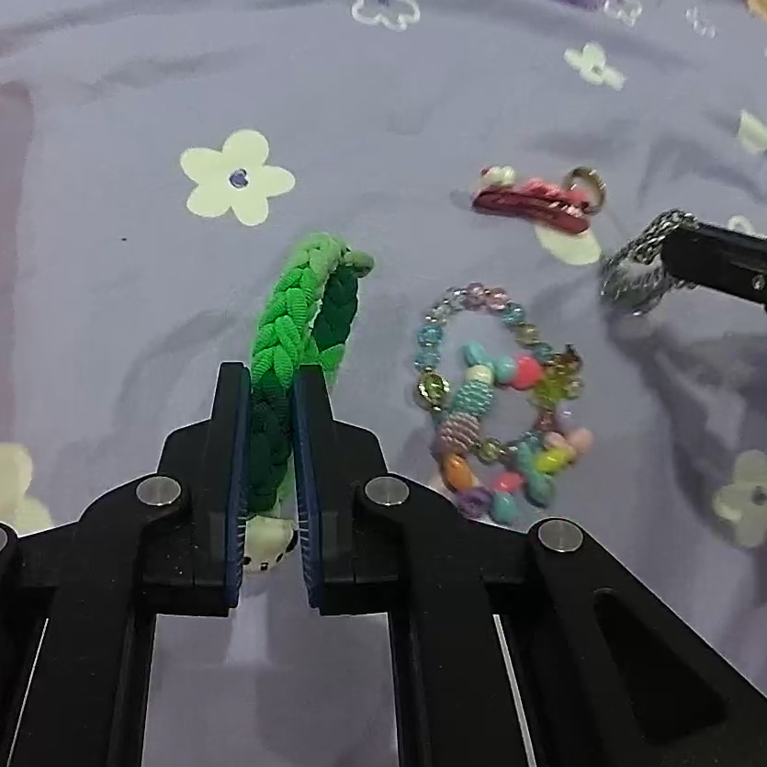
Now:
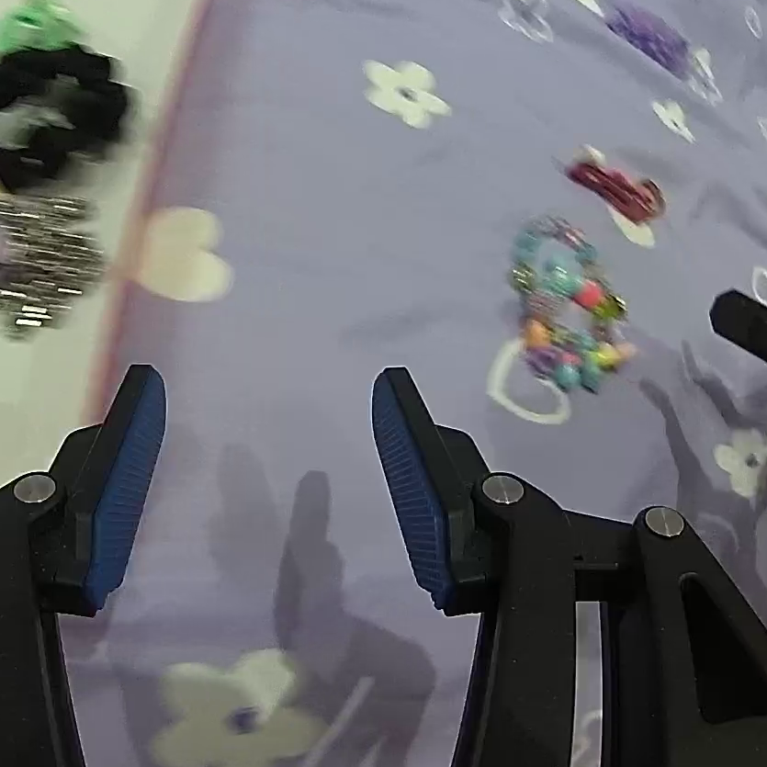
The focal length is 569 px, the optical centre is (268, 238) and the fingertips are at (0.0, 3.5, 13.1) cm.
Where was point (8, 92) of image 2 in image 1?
out of view
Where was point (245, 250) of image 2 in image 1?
[64, 486]
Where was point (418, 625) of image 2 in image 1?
out of view
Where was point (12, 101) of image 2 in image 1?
out of view
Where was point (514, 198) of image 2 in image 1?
[405, 276]
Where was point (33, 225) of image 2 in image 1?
out of view
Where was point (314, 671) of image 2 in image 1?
out of view
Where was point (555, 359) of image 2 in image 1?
[485, 496]
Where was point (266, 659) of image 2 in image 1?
out of view
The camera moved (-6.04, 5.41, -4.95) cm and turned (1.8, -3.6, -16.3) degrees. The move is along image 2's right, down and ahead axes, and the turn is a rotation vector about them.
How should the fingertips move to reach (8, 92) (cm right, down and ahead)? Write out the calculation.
Same point in image 1: out of view, so can't triangulate
Estimated depth ≈ 18.9 cm
Right of the camera ≈ -9.6 cm
Down from the camera ≈ -5.4 cm
From the fingertips = (right, down, depth) - fingertips = (-9.6, -5.4, 18.9) - (0.0, 3.5, 13.1) = (-9.6, -8.9, 5.8) cm
Is that point where the fingertips would close? no
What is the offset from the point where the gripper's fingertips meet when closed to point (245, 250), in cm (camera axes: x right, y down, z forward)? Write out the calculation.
Same point in image 1: (64, 486)
Lens distortion: too large to triangulate
Estimated depth ≈ 19.9 cm
Right of the camera = (x - centre x) · depth / focal length = (245 - 268) · 19.9 / 569 = -0.8 cm
Down from the camera = (y - centre y) · depth / focal length = (250 - 238) · 19.9 / 569 = 0.4 cm
From the fingertips = (right, down, depth) - fingertips = (-0.8, 0.4, 19.9) - (0.0, 3.5, 13.1) = (-0.8, -3.1, 6.8) cm
Is that point where the fingertips would close? no
